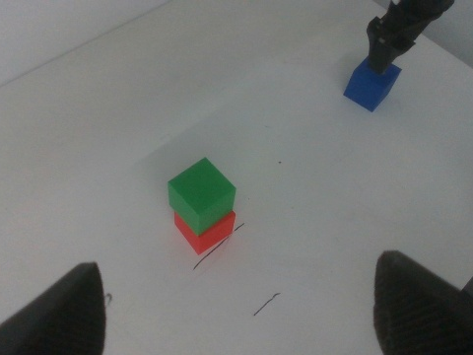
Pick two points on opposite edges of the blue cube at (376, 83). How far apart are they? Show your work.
Real size ≈ 5.5 cm
Endpoints: (354, 71), (388, 91)
Size in the image = √((388 - 354)² + (91 - 71)²) = 39 px
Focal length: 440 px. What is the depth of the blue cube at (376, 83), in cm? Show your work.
Depth = focal length × real size / size in the image = 440 × 5.5 / 39 = 62.1 cm
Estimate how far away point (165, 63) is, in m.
0.680
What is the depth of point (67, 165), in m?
0.577
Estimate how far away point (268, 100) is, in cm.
65.2
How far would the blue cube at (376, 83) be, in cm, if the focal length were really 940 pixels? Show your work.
Depth = focal length × real size / size in the image = 940 × 5.5 / 39 = 132.6 cm
